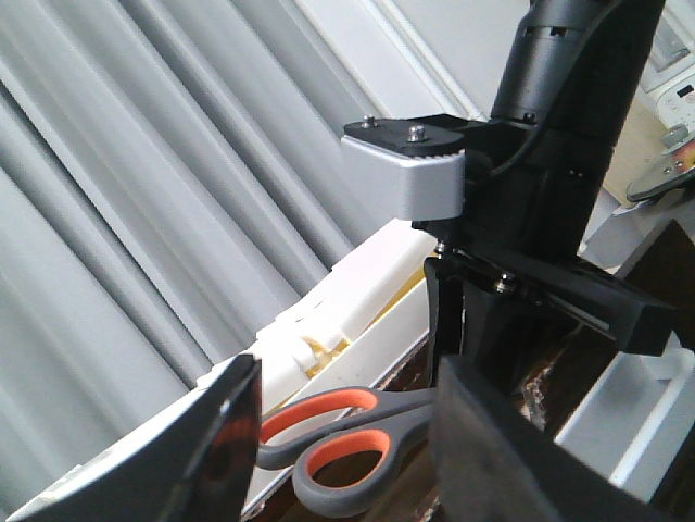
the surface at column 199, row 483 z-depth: 7 centimetres.
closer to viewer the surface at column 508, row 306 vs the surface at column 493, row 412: The surface at column 493, row 412.
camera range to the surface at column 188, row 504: 7 centimetres.
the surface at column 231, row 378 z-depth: 10 centimetres.
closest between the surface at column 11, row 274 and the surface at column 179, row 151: The surface at column 11, row 274.
